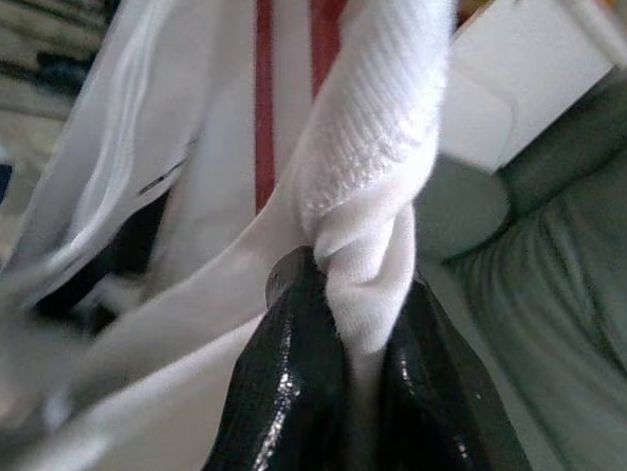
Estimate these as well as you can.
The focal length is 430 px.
- How far is the spot at pixel (338, 424) from me, looking through this camera?
- 0.061 m.
- In this picture, how far from the camera is the spot at pixel (381, 107)?
- 0.061 m.
- What's the z-distance of the spot at pixel (346, 249) from the camera?
- 0.067 m.
- Farther one, the spot at pixel (324, 248) or the spot at pixel (469, 215)?
- The spot at pixel (469, 215).
- Estimate how far from the lens the spot at pixel (358, 450) is.
- 0.066 m.
